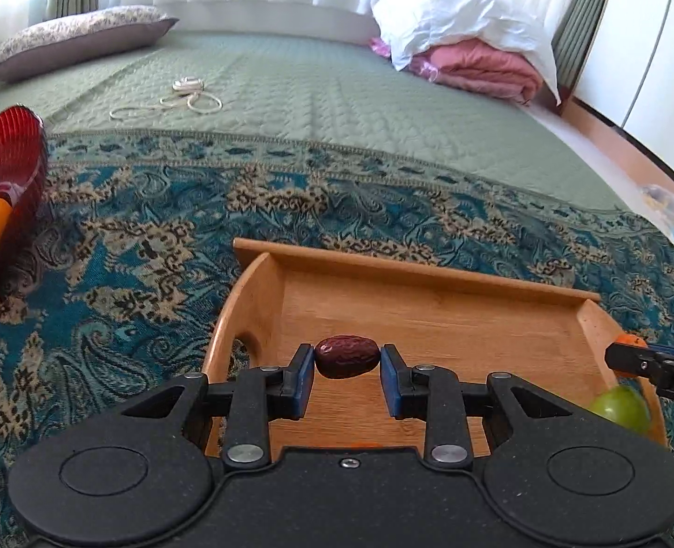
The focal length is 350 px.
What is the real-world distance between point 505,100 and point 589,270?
1000mm

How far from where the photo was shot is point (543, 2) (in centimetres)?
102.8

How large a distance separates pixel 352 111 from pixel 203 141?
31.0 cm

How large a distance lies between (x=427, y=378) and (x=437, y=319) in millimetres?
172

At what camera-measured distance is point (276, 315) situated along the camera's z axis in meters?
0.237

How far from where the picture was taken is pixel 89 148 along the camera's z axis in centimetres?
35.0

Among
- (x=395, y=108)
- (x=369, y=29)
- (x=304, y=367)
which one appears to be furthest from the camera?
(x=369, y=29)

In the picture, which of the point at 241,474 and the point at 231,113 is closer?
the point at 241,474

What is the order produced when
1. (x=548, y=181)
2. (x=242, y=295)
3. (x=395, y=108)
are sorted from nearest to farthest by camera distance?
(x=242, y=295), (x=548, y=181), (x=395, y=108)

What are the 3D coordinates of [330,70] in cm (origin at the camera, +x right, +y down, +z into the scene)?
(-2.0, -54.8, 82.3)

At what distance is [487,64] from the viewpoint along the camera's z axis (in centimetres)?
95.7

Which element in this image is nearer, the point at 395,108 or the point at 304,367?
the point at 304,367

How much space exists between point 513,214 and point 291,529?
1.550 feet

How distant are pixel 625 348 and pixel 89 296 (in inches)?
14.36

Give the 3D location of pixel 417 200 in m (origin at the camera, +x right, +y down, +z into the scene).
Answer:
(0.094, -0.087, 0.396)

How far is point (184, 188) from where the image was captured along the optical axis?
32.3 cm

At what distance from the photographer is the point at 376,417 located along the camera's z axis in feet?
0.660

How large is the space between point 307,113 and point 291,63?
0.420m

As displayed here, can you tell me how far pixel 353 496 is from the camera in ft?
0.165

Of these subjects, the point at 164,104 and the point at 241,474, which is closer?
the point at 241,474

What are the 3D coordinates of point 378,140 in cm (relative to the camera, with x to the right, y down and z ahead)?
(6.4, -21.0, 51.7)

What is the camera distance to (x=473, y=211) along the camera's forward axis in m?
0.409

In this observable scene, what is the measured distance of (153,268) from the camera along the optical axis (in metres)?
0.249
